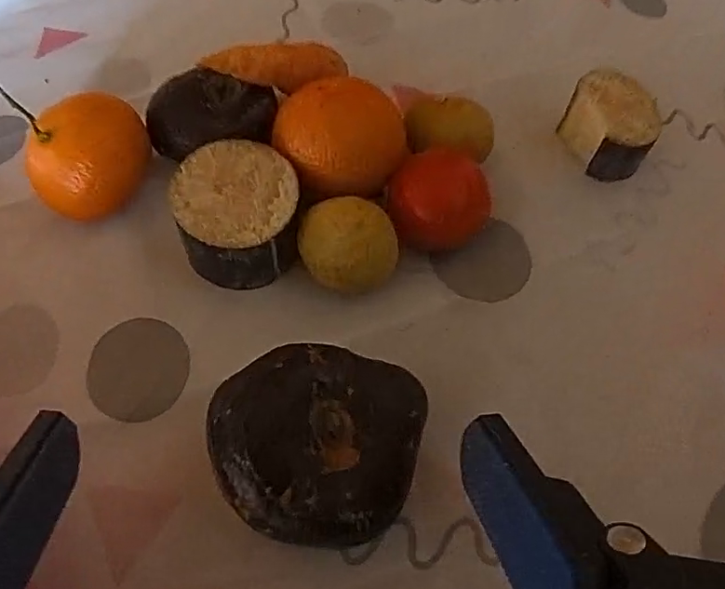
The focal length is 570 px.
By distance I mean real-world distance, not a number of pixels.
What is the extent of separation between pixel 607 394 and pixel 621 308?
0.091 ft

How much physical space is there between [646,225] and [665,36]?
0.12 m

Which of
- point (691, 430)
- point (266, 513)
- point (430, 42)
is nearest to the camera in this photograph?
point (266, 513)

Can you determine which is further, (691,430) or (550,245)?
(550,245)

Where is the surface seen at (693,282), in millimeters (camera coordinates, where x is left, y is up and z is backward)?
(-109, 2, -165)

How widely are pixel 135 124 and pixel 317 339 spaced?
0.281ft

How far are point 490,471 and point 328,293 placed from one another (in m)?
0.07

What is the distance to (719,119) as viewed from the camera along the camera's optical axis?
203mm

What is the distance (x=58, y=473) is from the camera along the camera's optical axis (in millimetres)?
87

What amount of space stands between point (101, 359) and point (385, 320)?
8.1 cm

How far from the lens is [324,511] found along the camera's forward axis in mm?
112

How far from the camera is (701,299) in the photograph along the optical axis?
16.2 centimetres

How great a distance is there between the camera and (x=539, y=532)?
8.4 cm

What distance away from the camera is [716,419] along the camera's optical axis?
5.64 inches

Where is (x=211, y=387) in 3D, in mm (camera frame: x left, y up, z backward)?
(39, -25, -147)

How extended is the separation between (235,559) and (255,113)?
0.418 feet

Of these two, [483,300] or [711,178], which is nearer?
[483,300]

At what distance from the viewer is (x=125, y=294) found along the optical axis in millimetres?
159

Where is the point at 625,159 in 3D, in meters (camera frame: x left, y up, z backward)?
(-0.090, 0.043, -0.174)

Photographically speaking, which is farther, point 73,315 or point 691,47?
point 691,47

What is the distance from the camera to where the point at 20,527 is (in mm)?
71

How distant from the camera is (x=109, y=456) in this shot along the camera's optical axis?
13.7 centimetres

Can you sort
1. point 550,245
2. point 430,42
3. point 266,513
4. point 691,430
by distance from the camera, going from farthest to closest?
point 430,42 > point 550,245 > point 691,430 > point 266,513
